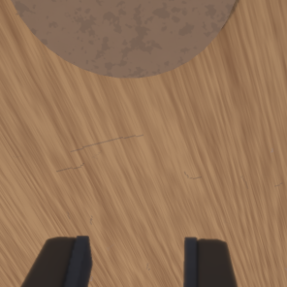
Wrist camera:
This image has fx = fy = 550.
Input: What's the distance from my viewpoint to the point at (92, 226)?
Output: 11.6 in
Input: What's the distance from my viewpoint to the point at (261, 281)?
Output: 12.1 in
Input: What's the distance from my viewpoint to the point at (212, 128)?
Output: 10.0 in
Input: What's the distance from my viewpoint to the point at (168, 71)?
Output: 9.3 in
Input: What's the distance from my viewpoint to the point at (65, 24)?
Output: 9.0 in
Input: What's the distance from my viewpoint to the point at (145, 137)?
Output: 10.2 in
